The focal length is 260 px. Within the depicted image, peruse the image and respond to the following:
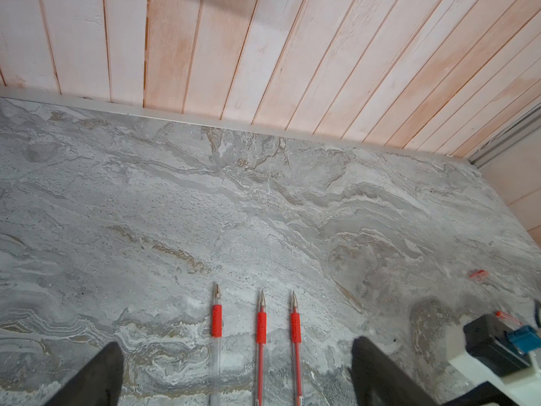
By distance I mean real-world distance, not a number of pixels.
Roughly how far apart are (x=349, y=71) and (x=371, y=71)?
0.043m

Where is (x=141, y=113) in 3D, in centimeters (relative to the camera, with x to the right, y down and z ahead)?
(-20.0, -12.9, 37.8)

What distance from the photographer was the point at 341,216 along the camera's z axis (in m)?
0.438

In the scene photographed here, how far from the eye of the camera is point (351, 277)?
0.381 m

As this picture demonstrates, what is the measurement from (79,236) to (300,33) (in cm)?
39.5

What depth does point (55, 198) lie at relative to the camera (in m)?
0.259

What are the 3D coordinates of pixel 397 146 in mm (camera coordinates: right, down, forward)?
(305, -130, 680)

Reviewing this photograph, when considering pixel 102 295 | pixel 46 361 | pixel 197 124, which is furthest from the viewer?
pixel 197 124

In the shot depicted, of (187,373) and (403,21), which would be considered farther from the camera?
(403,21)

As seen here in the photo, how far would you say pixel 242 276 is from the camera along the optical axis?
310 millimetres

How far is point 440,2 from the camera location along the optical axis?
430 mm

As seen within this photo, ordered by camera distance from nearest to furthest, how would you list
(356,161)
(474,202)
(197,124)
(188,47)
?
1. (188,47)
2. (197,124)
3. (356,161)
4. (474,202)

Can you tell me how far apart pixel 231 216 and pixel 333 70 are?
12.04 inches

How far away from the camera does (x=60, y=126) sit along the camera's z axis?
0.307 metres

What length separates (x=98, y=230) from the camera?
26.4cm

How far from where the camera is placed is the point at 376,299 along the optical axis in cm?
37.9

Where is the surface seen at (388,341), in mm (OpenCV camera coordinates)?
(146, 164, 351)

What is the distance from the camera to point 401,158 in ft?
2.038

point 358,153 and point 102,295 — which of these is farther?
point 358,153

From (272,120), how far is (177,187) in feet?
0.826

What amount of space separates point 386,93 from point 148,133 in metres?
0.452

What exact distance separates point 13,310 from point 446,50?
27.45 inches

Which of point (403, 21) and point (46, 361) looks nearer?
point (46, 361)
